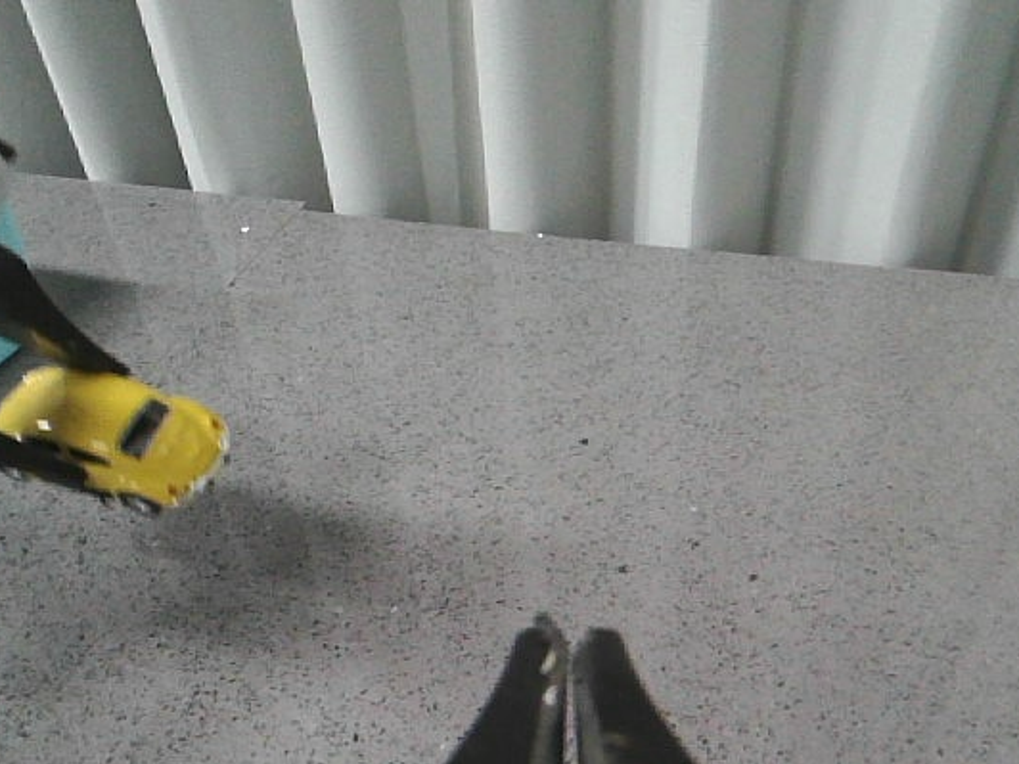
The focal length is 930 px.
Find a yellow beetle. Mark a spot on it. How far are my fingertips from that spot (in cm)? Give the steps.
Where the fingertips would meet: pixel (570, 693), depth ≈ 11.7 cm
Yellow beetle: pixel (150, 449), depth ≈ 35.3 cm
Ahead = object depth - fingertip depth = 35.3 - 11.7 = 23.6 cm
Right of the fingertips ≈ -15.6 cm
Down from the fingertips ≈ -2.8 cm
Total distance = √(ahead² + right² + down²) = √(23.6² + (-15.6)² + (-2.8)²) = 28.4 cm
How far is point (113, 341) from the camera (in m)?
0.583
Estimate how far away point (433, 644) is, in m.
0.409
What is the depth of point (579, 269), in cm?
64.0
